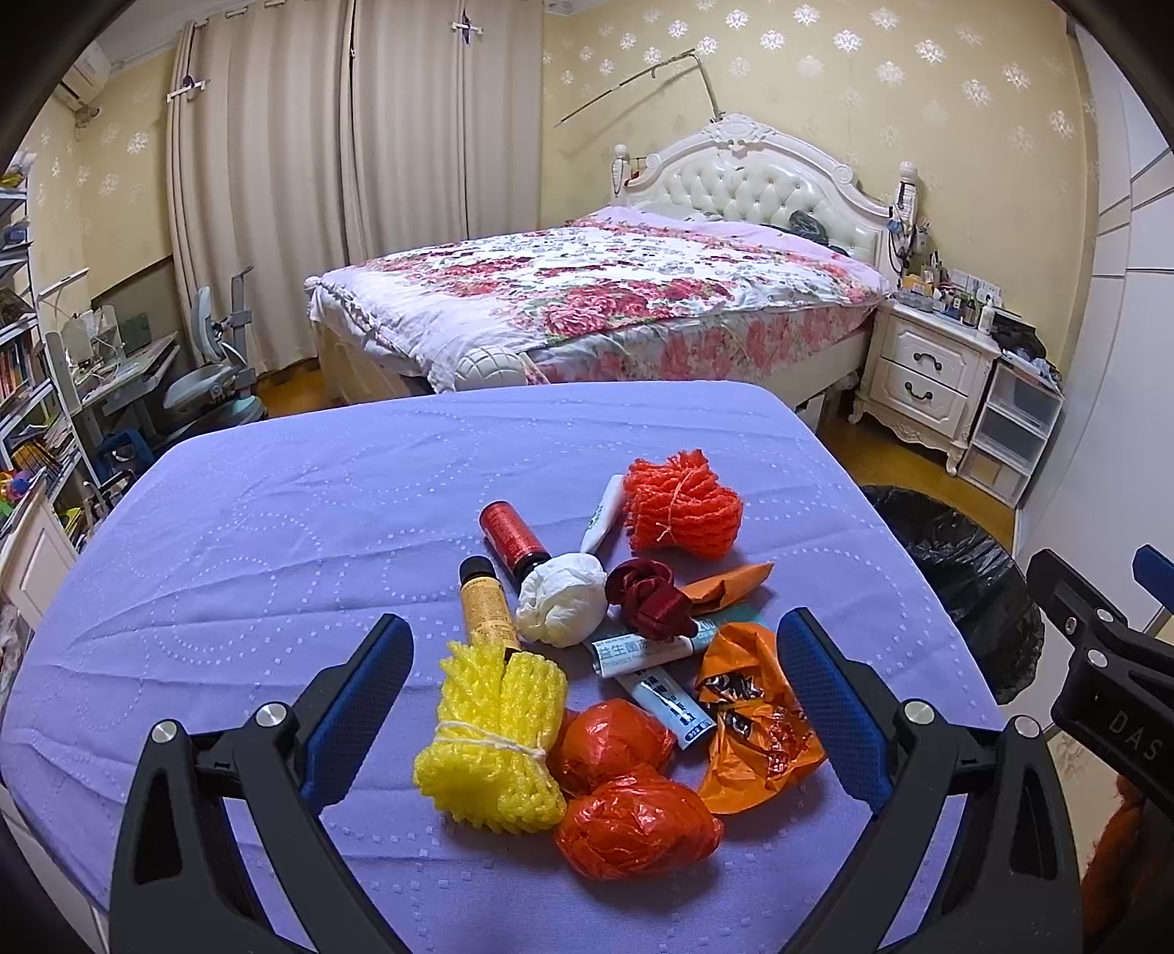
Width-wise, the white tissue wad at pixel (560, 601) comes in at 4.1 cm.
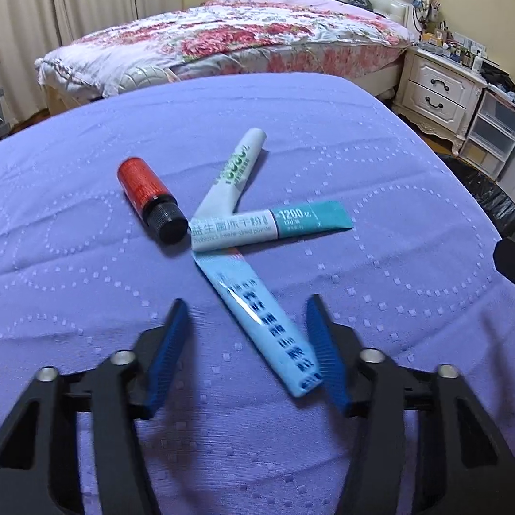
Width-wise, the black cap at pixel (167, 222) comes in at 1.9 cm.
